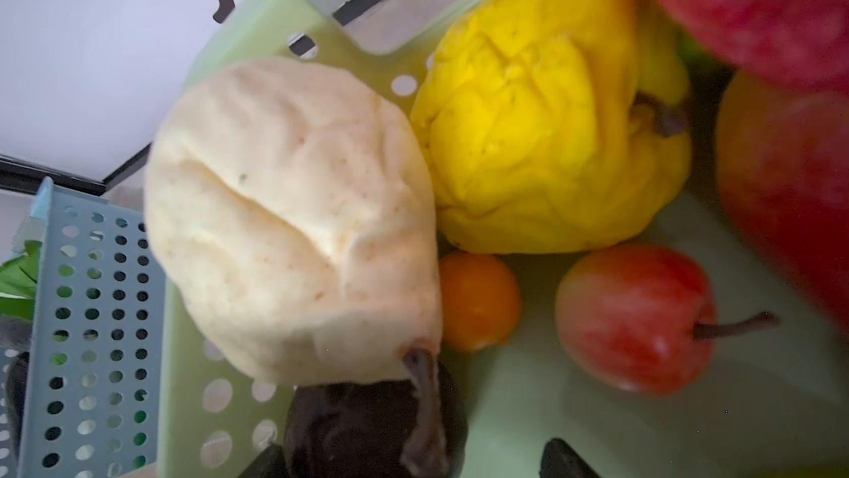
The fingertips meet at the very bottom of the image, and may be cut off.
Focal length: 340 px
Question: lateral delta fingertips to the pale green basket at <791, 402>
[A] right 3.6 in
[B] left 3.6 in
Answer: [A]

